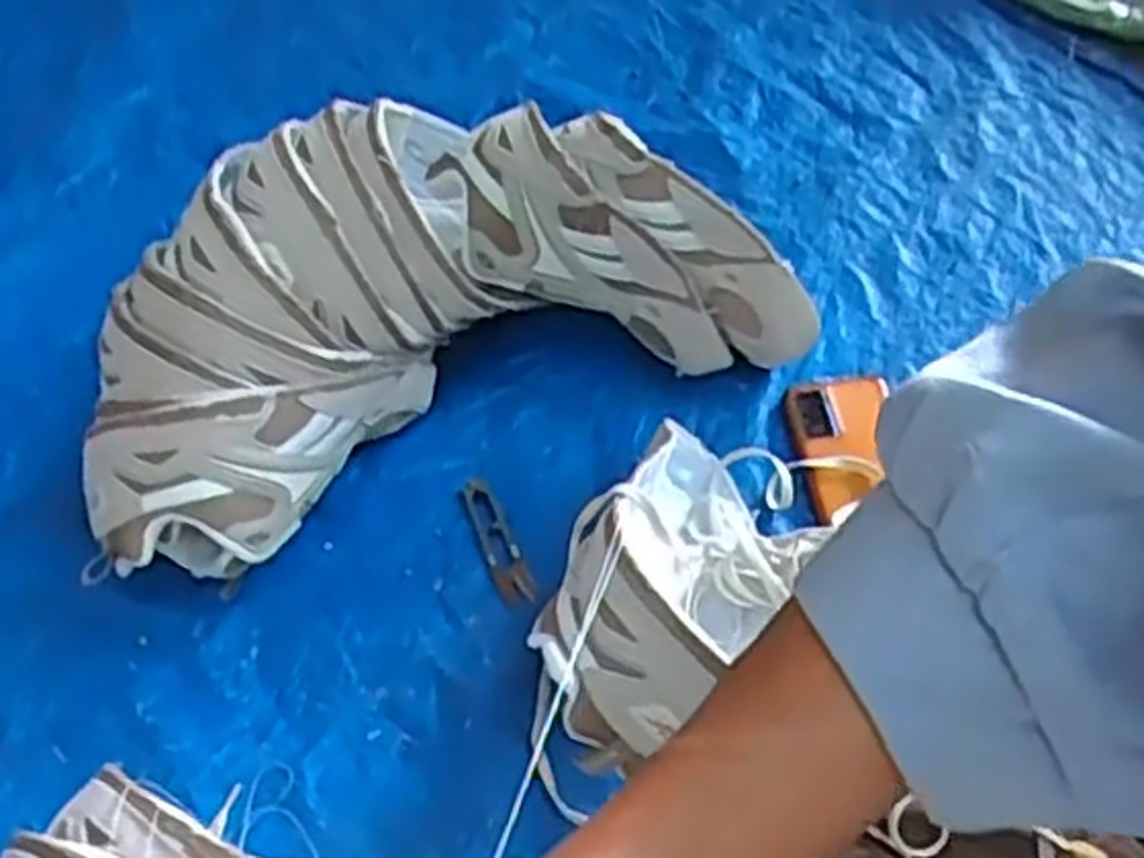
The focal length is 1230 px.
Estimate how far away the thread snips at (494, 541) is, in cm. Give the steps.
Edges: (469, 480), (523, 602)
True size ≈ 8.9 cm
Apparent size = sqrt((523 - 469)^2 + (602 - 480)^2) = 133 px
Depth = focal length * true size / apparent size = 1230 * 8.9 / 133 = 82.3 cm
